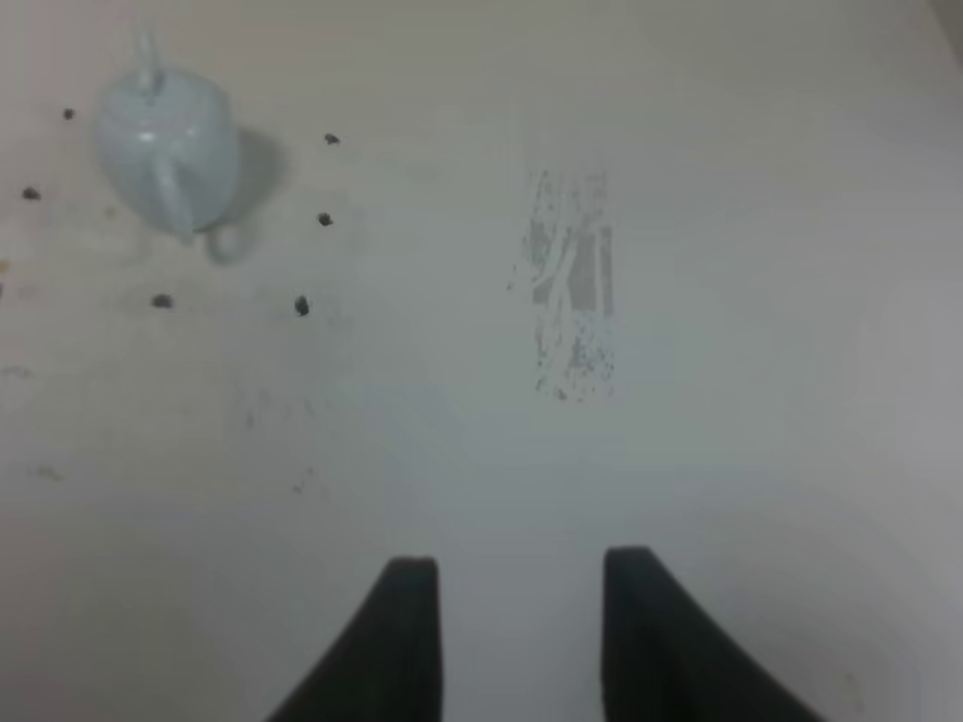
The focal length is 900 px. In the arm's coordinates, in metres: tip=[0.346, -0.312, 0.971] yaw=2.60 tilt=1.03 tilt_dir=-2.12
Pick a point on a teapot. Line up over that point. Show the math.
Teapot: at (166, 142)
Going straight down, the gripper lands: below the image
Gap right in the image ~ -0.152 m
Gap up in the image ~ 0.307 m
Image right, in the arm's axes = (cos(yaw), sin(yaw)) = (cos(2.60), sin(2.60)) = (-0.857, 0.516)
Image up, in the arm's axes = (-sin(yaw), cos(yaw)) = (-0.516, -0.857)
Move = gap right * image right + gap up * image up = -0.152 * (-0.857, 0.516) + 0.307 * (-0.516, -0.857) = (-0.028, -0.342) m
Target = tip + move = (0.346, -0.312) + (-0.028, -0.342) = (0.318, -0.654) m
Length of the move = sqrt((-0.028)**2 + (-0.342)**2) = 0.343 m
Lined up before the move (within 0.02 m)? 0.343 >= 0.02, so no
